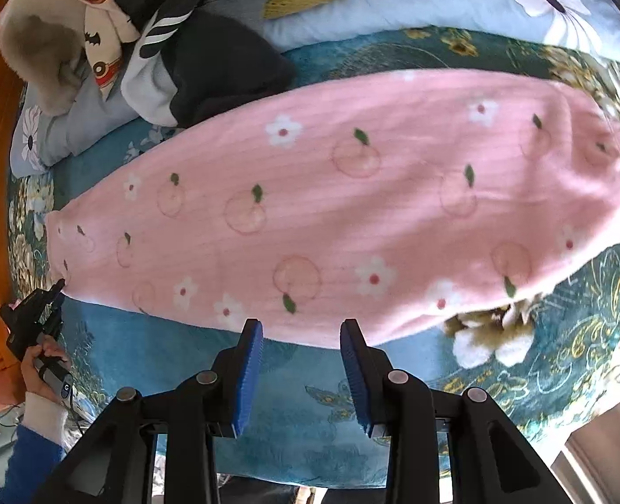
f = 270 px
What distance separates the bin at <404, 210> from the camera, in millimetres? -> Bin not visible
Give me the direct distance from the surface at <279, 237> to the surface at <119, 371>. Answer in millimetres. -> 351 mm
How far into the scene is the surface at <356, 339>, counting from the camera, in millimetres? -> 98 mm
